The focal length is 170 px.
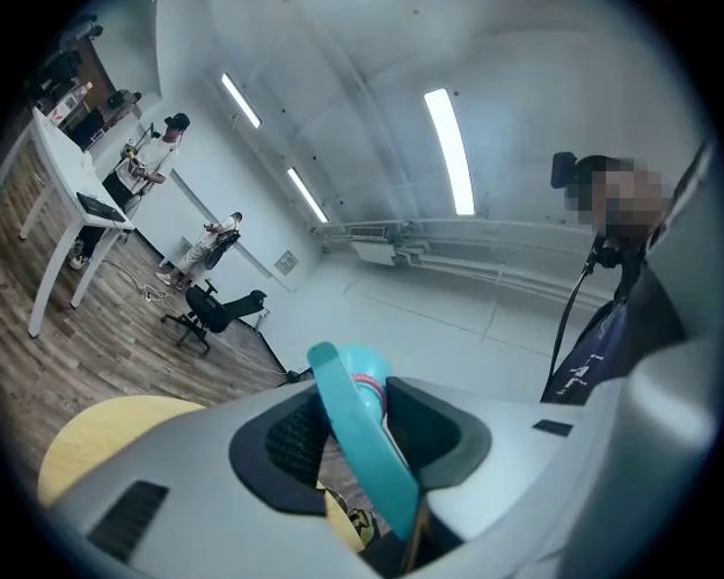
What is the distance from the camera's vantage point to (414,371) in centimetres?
247.5

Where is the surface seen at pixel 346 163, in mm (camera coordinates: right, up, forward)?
(-302, 2575, 3112)

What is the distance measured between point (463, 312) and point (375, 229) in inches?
90.51

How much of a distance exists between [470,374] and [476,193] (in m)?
2.76

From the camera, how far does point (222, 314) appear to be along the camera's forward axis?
6.333 ft

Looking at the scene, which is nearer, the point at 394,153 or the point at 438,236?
the point at 394,153

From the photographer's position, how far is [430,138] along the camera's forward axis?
198.5 cm

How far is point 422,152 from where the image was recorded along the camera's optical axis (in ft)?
7.30

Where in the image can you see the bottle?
(360, 360)

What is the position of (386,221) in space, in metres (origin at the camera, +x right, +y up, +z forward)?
(0.454, 1.263, 3.110)

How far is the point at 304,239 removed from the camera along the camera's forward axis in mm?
5478

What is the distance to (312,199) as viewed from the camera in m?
3.49

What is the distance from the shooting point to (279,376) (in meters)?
3.21

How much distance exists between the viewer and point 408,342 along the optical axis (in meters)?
2.82

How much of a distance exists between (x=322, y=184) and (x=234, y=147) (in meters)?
2.71

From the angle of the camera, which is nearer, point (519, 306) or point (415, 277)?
point (519, 306)

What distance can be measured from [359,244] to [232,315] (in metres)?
3.00

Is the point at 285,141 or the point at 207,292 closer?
the point at 207,292
